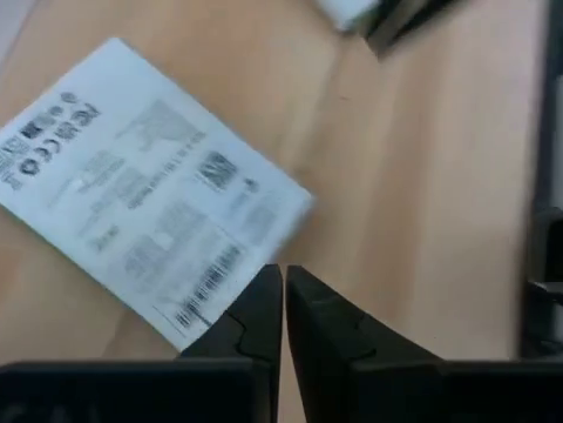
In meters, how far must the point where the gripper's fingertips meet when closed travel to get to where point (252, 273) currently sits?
0.039

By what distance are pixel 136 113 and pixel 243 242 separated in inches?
2.67

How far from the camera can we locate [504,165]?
25.4cm

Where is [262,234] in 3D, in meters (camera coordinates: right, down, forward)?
(-0.008, 0.009, 0.152)

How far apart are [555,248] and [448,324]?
0.065 meters

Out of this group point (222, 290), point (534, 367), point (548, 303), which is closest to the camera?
point (534, 367)

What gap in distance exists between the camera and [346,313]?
0.075 meters

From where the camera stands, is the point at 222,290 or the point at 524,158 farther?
the point at 524,158

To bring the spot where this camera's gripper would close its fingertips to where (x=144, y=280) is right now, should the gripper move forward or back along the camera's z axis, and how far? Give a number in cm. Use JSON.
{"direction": "forward", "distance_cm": 2.3}

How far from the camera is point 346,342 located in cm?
6.4

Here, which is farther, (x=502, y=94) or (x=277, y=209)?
(x=502, y=94)

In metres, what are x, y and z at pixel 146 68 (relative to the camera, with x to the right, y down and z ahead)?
(-0.058, -0.061, 0.157)

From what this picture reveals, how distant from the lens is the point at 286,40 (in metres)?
0.221

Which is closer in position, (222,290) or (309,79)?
(222,290)

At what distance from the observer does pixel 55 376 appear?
1.27 inches

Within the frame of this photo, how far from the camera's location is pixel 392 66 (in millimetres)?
244

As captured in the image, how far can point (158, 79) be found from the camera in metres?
0.158

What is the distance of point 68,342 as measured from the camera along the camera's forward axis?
0.453 feet

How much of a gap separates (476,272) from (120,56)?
0.701 feet

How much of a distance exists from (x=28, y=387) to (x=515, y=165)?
28.7 cm

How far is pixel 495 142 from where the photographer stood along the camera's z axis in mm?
257

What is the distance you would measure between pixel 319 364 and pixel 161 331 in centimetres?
7.7

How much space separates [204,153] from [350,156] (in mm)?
90

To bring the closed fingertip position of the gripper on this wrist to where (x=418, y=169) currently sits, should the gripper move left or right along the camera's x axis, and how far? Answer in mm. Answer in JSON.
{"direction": "right", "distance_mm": 78}

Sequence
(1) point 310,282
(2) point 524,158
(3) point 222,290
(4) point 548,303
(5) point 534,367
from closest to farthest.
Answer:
(5) point 534,367, (1) point 310,282, (3) point 222,290, (4) point 548,303, (2) point 524,158

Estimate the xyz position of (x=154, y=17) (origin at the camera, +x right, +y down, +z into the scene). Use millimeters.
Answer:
(-67, -102, 194)

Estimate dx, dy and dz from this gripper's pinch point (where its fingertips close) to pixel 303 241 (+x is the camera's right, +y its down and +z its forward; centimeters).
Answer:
(0.9, -0.6, 7.7)
